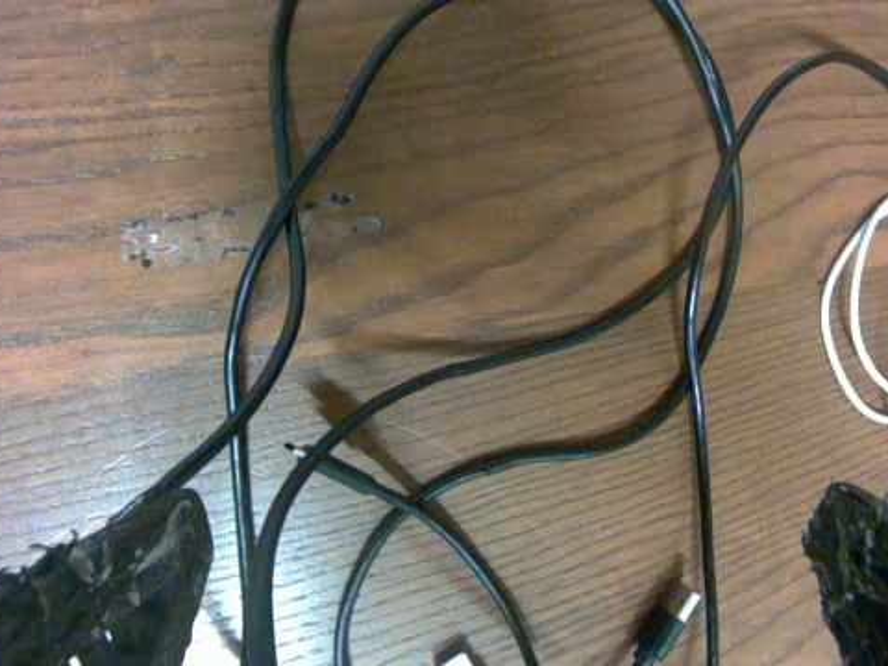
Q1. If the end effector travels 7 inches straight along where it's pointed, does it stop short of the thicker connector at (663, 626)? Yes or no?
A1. no

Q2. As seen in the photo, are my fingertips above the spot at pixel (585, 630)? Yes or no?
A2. yes

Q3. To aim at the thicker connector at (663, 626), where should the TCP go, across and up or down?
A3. right by 2.5 inches, down by 5.2 inches

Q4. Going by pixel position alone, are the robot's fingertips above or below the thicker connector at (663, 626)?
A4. above

